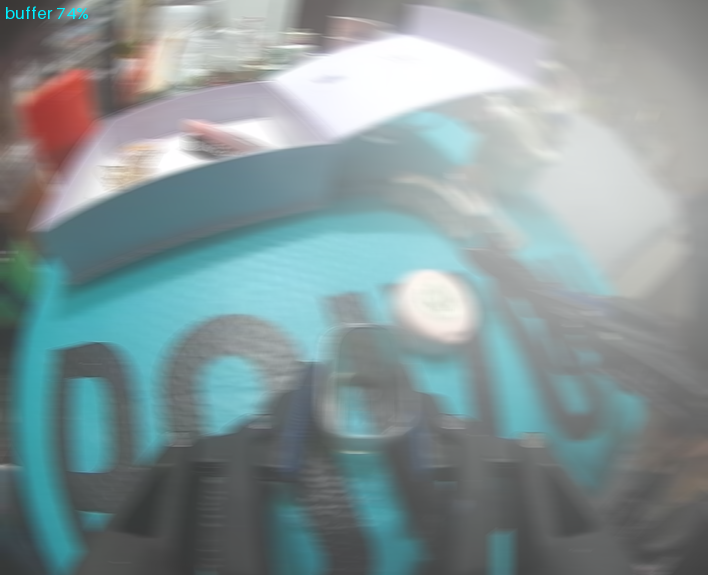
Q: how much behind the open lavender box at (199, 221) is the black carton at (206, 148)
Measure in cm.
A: 5 centimetres
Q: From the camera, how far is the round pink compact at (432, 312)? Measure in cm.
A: 14 centimetres
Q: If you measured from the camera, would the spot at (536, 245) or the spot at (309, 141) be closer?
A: The spot at (309, 141)
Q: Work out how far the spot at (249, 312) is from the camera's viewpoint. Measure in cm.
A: 15 centimetres
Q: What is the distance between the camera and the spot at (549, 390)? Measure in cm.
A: 15 centimetres
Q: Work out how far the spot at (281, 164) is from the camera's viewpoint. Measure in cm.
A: 16 centimetres
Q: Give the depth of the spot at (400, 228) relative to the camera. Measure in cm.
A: 21 centimetres
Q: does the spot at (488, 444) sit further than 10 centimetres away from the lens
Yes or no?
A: No
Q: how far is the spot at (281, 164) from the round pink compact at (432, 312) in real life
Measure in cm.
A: 13 centimetres
